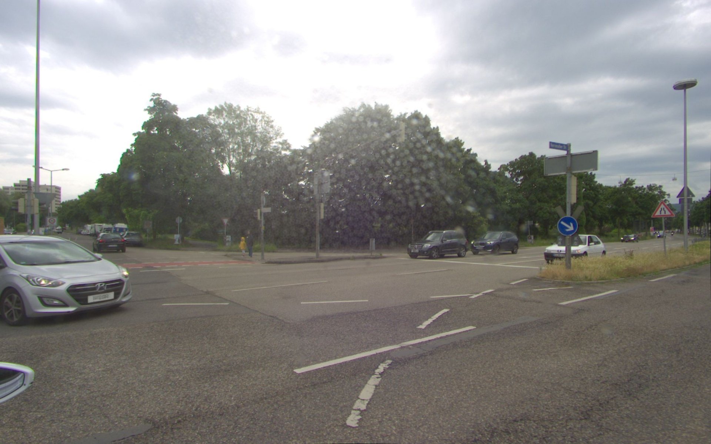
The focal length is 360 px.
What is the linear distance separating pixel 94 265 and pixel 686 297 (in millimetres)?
12815

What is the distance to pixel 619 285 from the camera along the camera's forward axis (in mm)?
10397

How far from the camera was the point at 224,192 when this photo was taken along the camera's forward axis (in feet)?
125

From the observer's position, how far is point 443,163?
132ft

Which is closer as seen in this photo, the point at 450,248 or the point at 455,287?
the point at 455,287

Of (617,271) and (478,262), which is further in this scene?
(478,262)

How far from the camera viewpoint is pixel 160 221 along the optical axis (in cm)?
4701

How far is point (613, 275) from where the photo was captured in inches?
454

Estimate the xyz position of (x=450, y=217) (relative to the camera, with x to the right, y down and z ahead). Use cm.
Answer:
(1142, -134, 4395)

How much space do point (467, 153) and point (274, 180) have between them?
23258mm

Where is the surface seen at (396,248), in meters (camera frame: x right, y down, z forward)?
(3.91, 1.81, 35.03)

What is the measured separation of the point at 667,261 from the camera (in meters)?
14.8

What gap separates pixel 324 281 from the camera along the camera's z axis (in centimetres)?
1116

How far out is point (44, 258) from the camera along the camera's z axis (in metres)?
7.58

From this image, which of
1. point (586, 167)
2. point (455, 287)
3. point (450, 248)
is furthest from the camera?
point (450, 248)

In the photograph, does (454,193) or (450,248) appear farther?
(454,193)

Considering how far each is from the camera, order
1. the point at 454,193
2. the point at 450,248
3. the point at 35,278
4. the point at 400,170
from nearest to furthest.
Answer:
the point at 35,278 < the point at 450,248 < the point at 400,170 < the point at 454,193

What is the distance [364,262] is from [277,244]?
2034cm

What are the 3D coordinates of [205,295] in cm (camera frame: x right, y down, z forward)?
(-359, 154, 869)

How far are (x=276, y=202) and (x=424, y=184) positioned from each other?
16.1m

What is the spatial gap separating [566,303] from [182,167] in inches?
1366

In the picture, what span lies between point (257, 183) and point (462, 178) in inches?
852

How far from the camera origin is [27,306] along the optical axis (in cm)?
585
